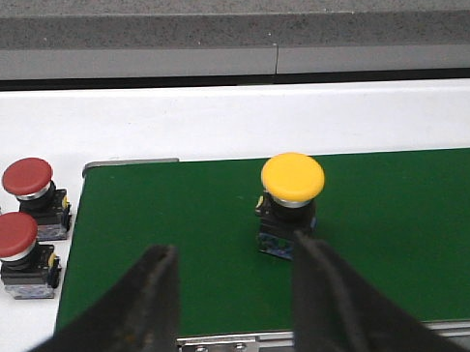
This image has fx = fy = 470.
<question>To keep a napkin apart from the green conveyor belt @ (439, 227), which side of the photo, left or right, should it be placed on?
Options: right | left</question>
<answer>left</answer>
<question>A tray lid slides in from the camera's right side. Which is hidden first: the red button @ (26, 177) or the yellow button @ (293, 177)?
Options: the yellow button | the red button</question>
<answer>the yellow button</answer>
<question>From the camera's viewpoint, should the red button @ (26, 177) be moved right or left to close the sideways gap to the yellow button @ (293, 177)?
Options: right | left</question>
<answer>right</answer>
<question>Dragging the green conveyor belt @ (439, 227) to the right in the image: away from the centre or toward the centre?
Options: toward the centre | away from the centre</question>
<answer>away from the centre</answer>
